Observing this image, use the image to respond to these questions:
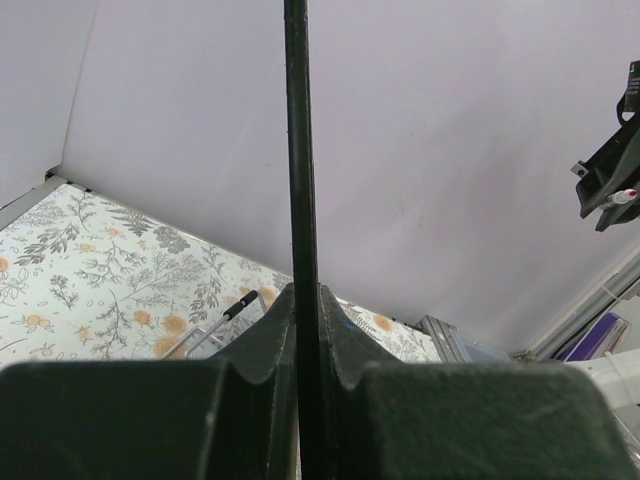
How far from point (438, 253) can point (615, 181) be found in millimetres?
424

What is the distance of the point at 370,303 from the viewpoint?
0.808 m

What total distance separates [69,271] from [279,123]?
1.184 feet

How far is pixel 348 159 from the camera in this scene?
652 millimetres

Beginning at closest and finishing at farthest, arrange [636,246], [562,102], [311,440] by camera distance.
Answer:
[311,440], [562,102], [636,246]

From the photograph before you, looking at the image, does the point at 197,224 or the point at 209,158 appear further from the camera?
the point at 197,224

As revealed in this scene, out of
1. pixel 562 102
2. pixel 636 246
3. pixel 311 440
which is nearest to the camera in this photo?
pixel 311 440

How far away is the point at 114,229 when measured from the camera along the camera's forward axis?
569mm

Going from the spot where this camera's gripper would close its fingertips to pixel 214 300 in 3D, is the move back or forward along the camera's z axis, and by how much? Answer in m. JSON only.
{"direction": "forward", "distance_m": 0.404}

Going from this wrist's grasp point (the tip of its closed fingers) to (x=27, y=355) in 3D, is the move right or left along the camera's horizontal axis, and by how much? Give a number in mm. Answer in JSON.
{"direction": "left", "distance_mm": 263}

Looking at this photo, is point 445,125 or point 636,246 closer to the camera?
point 445,125

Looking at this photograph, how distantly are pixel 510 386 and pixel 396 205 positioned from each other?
0.683 meters

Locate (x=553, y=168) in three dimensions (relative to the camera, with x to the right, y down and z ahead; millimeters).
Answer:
(421, -131, 678)

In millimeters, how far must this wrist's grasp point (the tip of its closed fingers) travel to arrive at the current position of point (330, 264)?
605

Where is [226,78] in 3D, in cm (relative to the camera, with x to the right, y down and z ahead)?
(-12.8, -24.6, 58.3)

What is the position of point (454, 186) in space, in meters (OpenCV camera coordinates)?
(0.250, -0.100, 0.686)

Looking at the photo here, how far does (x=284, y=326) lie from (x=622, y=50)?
74.3 cm

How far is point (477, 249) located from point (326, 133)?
374 mm

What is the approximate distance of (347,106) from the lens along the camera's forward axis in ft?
2.001

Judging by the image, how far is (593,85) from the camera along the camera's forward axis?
0.607 meters

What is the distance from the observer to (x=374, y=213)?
704mm

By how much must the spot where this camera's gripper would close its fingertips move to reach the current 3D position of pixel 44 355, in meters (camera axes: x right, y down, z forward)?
(-0.253, 0.088, 0.219)

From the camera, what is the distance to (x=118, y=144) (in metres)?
0.622

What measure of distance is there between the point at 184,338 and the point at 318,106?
0.391 meters

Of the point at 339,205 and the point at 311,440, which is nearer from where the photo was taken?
the point at 311,440

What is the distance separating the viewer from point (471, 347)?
0.837m

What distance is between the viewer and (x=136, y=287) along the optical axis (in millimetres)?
497
